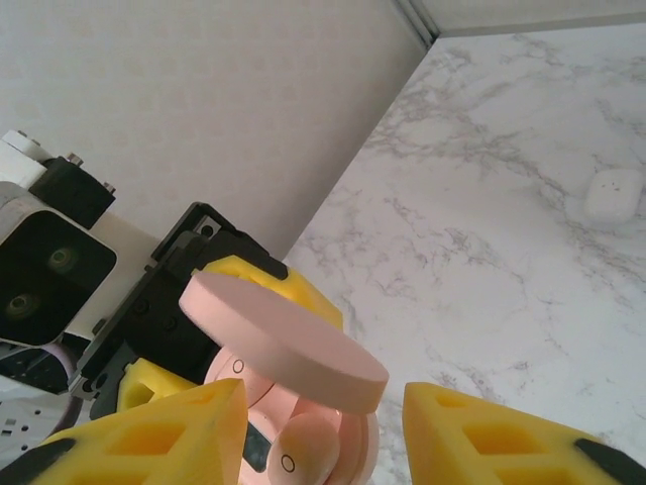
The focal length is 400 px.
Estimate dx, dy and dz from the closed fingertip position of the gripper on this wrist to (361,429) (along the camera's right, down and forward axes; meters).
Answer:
(0.008, 0.011, 0.005)

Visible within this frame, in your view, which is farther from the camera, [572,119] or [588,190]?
[572,119]

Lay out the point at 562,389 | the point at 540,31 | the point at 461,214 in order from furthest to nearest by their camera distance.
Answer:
the point at 540,31 → the point at 461,214 → the point at 562,389

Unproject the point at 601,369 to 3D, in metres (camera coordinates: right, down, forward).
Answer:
(0.248, 0.114, 0.350)

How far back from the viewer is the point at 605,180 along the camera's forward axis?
0.41 meters

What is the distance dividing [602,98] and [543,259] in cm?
21.5

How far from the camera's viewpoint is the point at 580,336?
37.2 cm

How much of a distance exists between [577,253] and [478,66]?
380 millimetres

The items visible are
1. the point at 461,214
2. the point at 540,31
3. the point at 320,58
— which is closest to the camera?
the point at 461,214

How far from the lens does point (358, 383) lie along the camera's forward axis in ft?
0.27

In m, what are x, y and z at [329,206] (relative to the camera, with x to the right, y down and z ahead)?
(0.009, -0.067, 0.741)

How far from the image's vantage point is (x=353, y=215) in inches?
26.83

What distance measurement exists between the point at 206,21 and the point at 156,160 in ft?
0.75

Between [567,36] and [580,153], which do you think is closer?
[580,153]

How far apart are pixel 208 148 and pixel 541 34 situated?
1.804 feet

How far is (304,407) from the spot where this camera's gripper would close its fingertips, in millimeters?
15

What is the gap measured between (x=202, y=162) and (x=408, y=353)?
0.46 metres

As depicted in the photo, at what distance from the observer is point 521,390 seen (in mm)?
385

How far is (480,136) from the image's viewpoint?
570mm

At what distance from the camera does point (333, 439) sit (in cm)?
9.9

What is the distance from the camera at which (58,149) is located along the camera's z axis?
564 millimetres

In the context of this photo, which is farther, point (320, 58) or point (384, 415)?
point (320, 58)

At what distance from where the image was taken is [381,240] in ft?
2.00

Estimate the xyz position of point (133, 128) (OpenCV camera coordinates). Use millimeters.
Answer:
(-295, -175, 605)

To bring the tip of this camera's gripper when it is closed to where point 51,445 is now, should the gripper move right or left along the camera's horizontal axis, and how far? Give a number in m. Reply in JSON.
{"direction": "left", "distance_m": 0.044}

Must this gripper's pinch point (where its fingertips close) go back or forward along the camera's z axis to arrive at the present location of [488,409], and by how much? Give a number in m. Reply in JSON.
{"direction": "back", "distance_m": 0.020}

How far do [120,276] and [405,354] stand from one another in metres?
0.40
